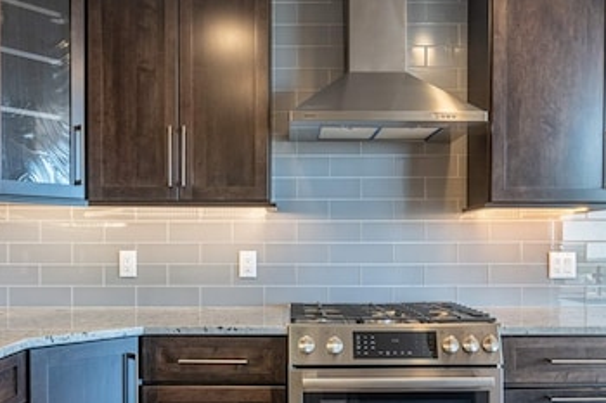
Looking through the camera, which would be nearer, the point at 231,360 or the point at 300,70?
the point at 231,360

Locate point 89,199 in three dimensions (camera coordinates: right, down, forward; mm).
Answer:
(-841, -3, 2396)

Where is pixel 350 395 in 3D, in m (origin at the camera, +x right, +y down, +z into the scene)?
(0.16, 0.67, 2.07)

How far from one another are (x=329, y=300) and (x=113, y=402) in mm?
1051

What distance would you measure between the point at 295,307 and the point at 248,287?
10.1 inches

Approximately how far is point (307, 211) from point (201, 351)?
0.87 meters

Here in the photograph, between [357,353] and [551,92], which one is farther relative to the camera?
[551,92]

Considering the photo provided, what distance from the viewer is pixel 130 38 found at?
2431 mm

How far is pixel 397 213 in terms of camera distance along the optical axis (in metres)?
2.74

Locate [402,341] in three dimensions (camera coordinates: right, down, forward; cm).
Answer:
(34, 49, 208)

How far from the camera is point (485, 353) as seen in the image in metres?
2.09

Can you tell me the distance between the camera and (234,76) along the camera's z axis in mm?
2434

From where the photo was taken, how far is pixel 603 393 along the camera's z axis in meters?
2.13

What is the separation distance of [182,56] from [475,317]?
149 cm

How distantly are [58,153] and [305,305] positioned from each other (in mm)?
1173

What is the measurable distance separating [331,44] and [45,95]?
47.8 inches

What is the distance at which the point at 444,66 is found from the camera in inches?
109

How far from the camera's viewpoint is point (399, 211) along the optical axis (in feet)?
8.99

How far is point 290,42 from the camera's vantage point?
277 centimetres

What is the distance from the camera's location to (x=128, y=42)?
2430 millimetres

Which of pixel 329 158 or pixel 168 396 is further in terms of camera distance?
pixel 329 158
